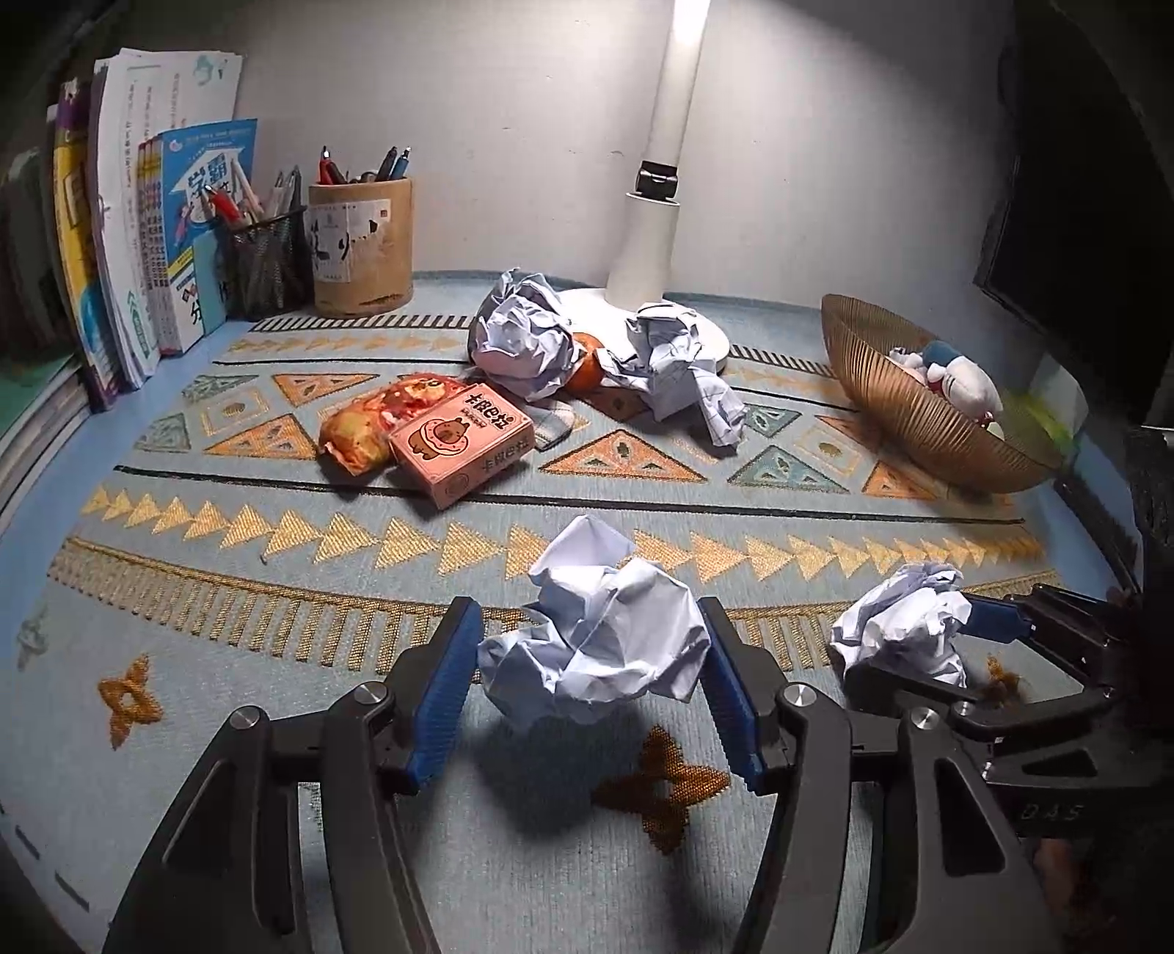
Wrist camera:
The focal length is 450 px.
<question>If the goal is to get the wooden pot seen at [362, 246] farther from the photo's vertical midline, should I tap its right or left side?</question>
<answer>Right.</answer>
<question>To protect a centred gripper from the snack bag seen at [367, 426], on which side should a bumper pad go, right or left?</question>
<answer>Left.</answer>
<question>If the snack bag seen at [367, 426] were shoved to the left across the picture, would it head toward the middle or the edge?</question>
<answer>The edge.</answer>
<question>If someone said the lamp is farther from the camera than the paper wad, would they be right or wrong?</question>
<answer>Right.</answer>
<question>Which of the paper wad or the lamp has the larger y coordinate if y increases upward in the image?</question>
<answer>The lamp.</answer>
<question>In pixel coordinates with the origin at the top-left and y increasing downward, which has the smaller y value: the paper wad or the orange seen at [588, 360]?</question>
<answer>The orange.</answer>
